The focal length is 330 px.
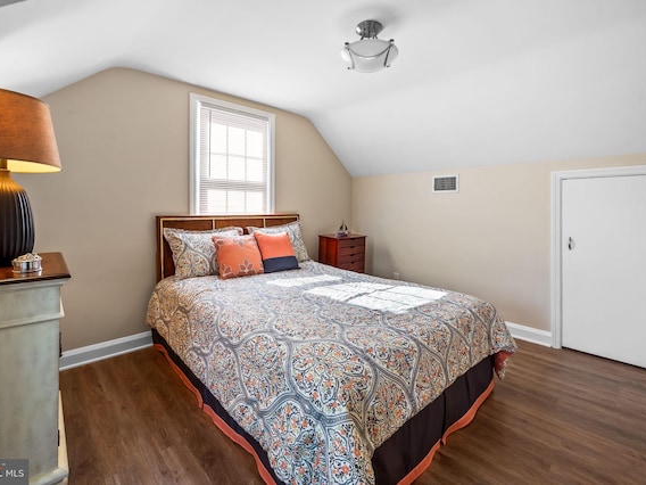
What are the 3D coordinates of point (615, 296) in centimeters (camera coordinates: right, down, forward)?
(243, 45, 282)

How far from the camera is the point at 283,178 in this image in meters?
3.95

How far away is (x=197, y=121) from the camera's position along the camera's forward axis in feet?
10.5

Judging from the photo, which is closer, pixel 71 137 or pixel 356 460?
pixel 356 460

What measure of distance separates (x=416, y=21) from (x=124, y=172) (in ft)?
8.24

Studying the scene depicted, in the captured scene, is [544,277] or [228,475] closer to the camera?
[228,475]

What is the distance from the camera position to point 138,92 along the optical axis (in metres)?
2.83

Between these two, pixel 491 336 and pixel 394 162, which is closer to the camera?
pixel 491 336

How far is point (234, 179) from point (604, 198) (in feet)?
11.1

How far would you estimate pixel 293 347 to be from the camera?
1447 millimetres

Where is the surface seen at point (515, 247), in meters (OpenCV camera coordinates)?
(1.90, 0.05, 3.31)

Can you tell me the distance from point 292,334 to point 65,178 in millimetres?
2258

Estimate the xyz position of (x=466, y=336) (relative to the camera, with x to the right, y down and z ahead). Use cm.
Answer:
(82, 54, 191)

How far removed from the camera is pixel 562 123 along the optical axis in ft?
9.14

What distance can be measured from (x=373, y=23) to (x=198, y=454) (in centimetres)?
266

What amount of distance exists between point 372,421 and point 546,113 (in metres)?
2.85

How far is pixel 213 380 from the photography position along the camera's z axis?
1.84m

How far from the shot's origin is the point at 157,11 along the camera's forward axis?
185 cm

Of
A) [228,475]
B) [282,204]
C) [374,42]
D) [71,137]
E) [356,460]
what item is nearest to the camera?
[356,460]

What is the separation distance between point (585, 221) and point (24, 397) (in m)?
3.86

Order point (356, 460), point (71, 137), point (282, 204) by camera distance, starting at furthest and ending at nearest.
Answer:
point (282, 204) → point (71, 137) → point (356, 460)

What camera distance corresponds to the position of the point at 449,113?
10.5ft

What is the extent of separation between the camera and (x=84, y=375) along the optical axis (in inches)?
95.3
